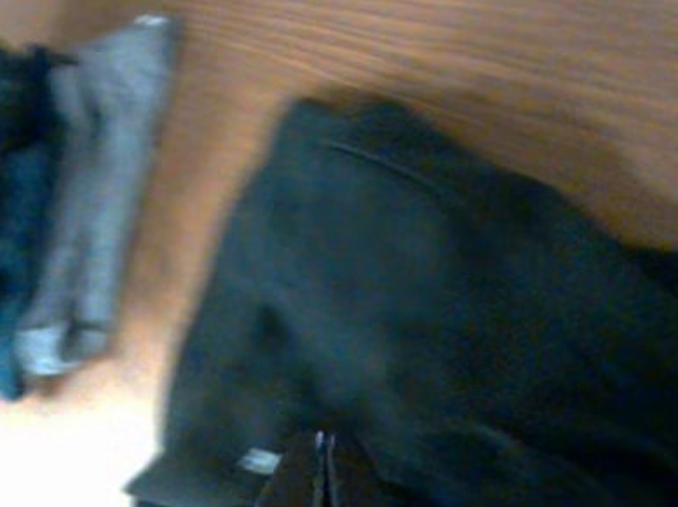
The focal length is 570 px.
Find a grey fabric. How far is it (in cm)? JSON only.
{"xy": [110, 89], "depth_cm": 42.7}
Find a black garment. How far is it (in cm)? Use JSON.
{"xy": [605, 399], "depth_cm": 13.8}
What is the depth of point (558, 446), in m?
0.138
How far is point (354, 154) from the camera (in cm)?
19.2
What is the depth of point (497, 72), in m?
0.208
